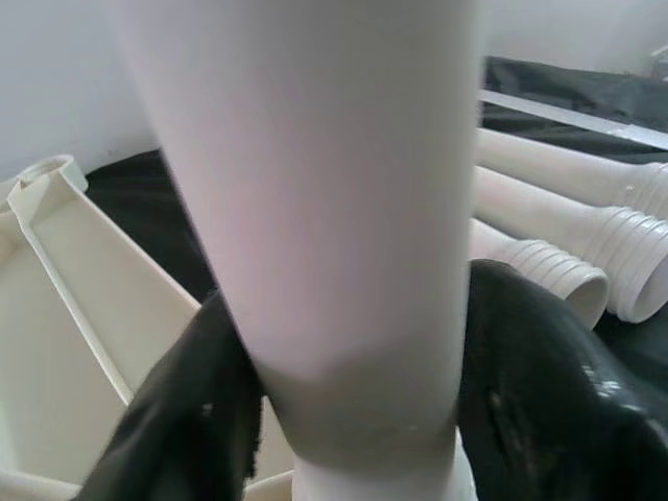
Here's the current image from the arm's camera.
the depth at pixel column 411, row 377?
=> ~6.1 cm
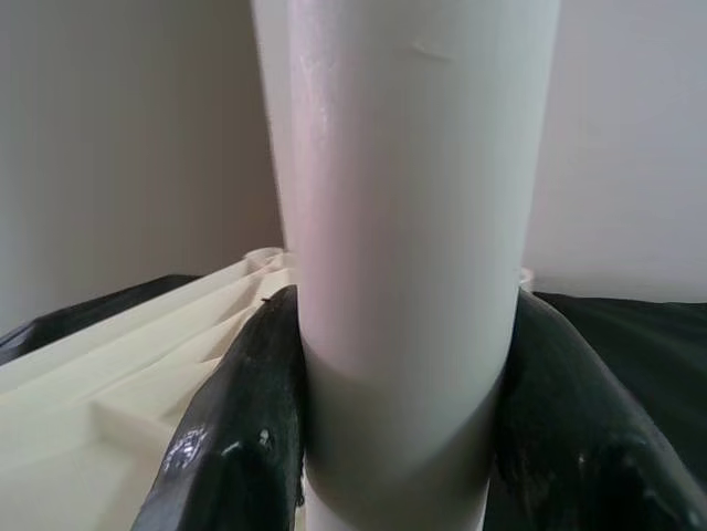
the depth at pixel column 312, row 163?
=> ~6.2 cm
